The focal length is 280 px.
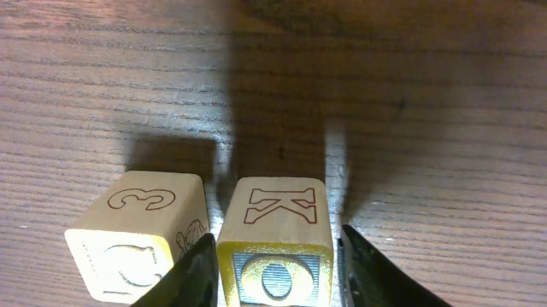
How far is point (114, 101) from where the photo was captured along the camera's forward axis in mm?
88

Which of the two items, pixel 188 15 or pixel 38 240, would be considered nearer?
pixel 188 15

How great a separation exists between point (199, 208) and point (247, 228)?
2.7 centimetres

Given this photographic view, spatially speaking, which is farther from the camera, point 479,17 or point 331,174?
point 331,174

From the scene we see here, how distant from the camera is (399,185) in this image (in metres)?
0.092

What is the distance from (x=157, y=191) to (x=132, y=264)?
0.072 ft

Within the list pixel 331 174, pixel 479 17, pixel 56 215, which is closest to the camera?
pixel 479 17

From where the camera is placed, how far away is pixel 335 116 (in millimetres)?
83

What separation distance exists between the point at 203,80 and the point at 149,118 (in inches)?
0.91

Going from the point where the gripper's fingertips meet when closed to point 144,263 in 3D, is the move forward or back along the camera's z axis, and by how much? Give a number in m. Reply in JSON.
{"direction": "back", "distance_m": 0.018}

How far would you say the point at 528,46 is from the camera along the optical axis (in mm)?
70

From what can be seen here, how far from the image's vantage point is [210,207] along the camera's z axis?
0.339 ft

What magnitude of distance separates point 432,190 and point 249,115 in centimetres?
6.6

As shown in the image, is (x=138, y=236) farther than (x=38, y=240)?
No

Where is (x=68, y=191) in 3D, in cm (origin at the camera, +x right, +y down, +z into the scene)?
(-7.8, 1.5, 10.6)

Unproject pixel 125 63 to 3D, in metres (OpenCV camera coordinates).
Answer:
(-0.043, -0.026, 0.082)

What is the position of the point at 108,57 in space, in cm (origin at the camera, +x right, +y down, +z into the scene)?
(-4.8, -2.8, 8.2)

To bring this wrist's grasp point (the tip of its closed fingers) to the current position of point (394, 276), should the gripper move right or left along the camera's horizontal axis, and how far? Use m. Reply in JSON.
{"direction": "right", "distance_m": 0.028}

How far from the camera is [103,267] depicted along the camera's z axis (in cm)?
7.9

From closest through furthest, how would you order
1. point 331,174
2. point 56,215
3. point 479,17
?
point 479,17, point 331,174, point 56,215

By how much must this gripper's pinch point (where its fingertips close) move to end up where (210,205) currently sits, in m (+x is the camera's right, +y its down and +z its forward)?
(-0.022, -0.015, 0.008)

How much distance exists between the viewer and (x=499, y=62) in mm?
73

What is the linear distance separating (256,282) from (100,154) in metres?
0.070

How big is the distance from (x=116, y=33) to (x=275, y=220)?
0.229ft

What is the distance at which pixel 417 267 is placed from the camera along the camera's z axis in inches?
4.23

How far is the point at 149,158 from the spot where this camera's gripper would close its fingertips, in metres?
0.053

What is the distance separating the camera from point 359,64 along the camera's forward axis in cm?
7.6
